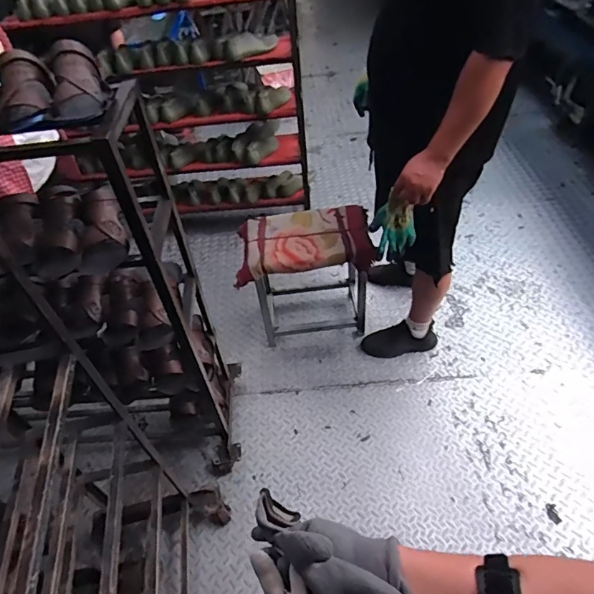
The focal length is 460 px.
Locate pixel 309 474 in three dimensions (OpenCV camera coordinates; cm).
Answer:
(4.1, 59.1, 151.0)

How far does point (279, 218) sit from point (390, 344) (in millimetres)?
661

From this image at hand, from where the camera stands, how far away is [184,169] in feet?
6.858

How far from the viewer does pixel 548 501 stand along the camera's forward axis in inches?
56.76

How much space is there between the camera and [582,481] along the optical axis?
4.846ft

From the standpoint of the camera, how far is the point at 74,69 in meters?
0.785

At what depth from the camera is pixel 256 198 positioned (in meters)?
2.269

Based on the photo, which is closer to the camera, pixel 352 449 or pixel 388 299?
pixel 352 449

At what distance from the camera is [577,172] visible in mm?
2427

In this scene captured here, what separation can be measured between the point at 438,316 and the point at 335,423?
67.5 centimetres

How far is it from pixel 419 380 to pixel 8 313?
137.4 centimetres

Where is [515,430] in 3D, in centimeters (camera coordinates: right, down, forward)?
(75.1, 46.0, 160.1)

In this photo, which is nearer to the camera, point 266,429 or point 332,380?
point 266,429

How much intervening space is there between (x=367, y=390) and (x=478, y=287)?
0.747m

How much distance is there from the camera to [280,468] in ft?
5.002

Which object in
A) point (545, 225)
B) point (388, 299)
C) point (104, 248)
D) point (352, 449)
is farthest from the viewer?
point (545, 225)

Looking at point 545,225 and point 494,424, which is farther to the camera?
point 545,225

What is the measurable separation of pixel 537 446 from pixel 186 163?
182.8cm

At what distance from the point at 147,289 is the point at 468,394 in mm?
1214

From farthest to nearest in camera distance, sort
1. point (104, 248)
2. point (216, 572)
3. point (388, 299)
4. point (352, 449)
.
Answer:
point (388, 299)
point (352, 449)
point (216, 572)
point (104, 248)

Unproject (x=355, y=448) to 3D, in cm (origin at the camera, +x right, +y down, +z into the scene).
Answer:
(19.8, 51.7, 156.0)

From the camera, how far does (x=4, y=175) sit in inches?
56.08

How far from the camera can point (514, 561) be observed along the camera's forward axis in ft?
1.389
